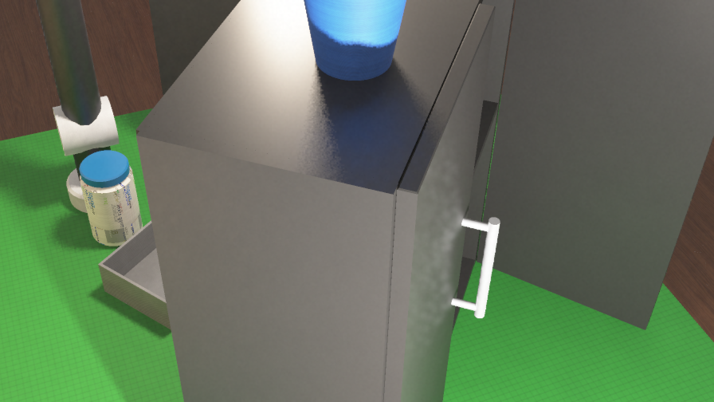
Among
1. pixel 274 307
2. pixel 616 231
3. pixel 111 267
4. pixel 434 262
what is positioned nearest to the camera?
pixel 274 307

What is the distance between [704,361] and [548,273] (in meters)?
0.23

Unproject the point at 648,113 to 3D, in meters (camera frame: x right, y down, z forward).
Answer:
(0.325, -0.097, 1.047)

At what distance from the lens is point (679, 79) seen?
1.00 meters

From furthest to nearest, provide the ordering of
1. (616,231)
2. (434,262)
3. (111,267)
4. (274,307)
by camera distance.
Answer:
(111,267) > (616,231) > (434,262) > (274,307)

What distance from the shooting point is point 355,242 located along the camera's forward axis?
0.64 m

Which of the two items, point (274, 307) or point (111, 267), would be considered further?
point (111, 267)

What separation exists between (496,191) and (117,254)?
1.692ft

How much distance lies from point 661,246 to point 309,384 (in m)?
0.57

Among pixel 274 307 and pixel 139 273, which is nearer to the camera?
pixel 274 307

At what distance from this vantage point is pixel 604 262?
3.973ft

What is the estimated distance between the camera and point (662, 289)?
1.30 m

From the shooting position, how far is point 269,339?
74.8cm

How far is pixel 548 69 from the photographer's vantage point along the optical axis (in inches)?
42.51

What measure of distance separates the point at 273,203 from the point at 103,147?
0.77m

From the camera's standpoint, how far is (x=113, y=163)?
128.5cm

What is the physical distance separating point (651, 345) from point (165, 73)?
0.78m

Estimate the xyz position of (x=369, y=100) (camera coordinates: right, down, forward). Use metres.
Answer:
(0.009, -0.073, 0.679)

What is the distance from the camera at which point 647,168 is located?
3.580 feet

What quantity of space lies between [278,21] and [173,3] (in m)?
0.60

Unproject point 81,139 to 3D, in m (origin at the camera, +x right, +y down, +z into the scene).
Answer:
(-0.383, -0.085, 1.307)

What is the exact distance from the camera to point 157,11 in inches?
51.76
